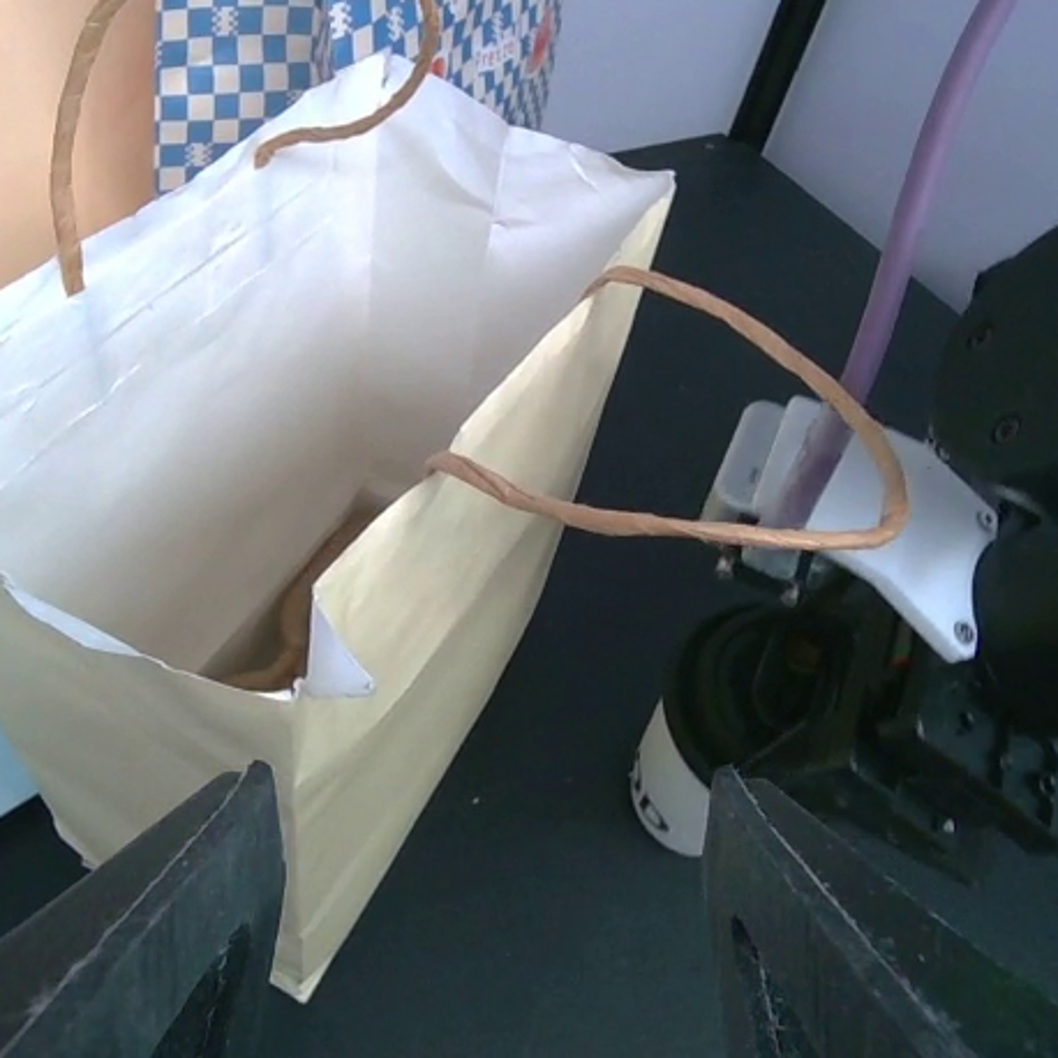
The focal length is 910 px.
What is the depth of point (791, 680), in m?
0.33
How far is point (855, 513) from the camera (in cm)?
23.0
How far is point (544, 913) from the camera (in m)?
0.40
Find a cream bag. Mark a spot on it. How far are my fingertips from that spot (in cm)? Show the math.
Where the fingertips would meet: at (496, 822), depth ≈ 9.6 cm
Cream bag: at (109, 467), depth ≈ 27.0 cm
Ahead = object depth - fingertip depth = 27.0 - 9.6 = 17.4 cm
Right of the fingertips ≈ -11.5 cm
Down from the fingertips ≈ -4.6 cm
Total distance = sqrt(ahead^2 + right^2 + down^2) = sqrt(17.4^2 + (-11.5)^2 + (-4.6)^2) = 21.4 cm
